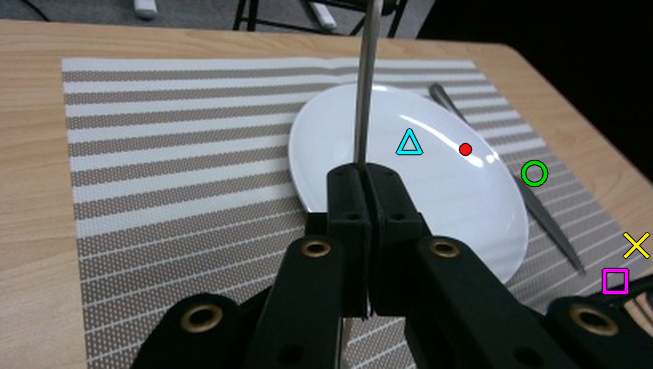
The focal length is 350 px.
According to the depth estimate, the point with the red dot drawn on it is 324 mm from the camera.
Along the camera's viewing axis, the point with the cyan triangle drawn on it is 311 mm out.
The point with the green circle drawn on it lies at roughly 354 mm from the camera.
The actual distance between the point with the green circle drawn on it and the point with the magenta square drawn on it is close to 117 mm.
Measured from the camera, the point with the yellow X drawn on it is 338 mm away.
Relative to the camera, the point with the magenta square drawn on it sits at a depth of 298 mm.
